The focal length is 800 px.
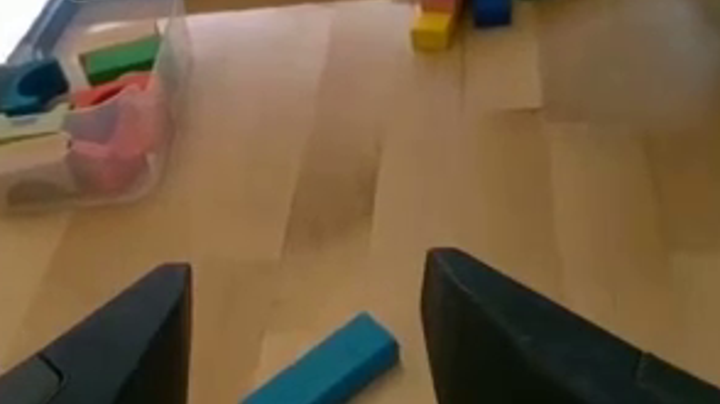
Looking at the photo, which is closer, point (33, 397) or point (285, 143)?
point (33, 397)

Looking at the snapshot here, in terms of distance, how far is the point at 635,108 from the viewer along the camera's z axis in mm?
488

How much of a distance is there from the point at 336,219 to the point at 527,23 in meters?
0.213

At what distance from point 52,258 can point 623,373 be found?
17.02 inches

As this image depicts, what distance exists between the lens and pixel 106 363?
6.7 cm

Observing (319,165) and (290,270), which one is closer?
(290,270)

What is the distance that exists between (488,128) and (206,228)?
0.582ft

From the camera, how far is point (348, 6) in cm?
61.3

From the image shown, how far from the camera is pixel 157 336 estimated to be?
0.247 ft

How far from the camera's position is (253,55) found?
1.916 feet

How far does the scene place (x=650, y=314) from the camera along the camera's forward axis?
387mm

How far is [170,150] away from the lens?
1.687 feet

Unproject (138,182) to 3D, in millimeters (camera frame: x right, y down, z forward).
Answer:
(-139, -12, 483)

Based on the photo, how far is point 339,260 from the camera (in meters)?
0.430

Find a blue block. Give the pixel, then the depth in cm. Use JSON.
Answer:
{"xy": [319, 383], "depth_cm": 36.0}

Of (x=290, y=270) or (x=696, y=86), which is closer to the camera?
(x=290, y=270)

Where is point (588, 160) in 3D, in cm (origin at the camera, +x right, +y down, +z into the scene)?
(12.1, -2.4, 46.3)

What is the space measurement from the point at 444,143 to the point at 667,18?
0.177 m
